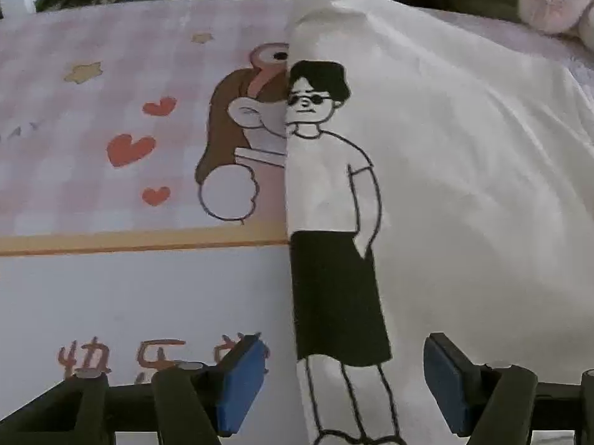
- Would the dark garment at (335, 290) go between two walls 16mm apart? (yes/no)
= No
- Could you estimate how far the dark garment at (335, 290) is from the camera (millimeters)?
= 204
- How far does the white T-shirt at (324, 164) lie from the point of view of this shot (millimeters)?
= 254
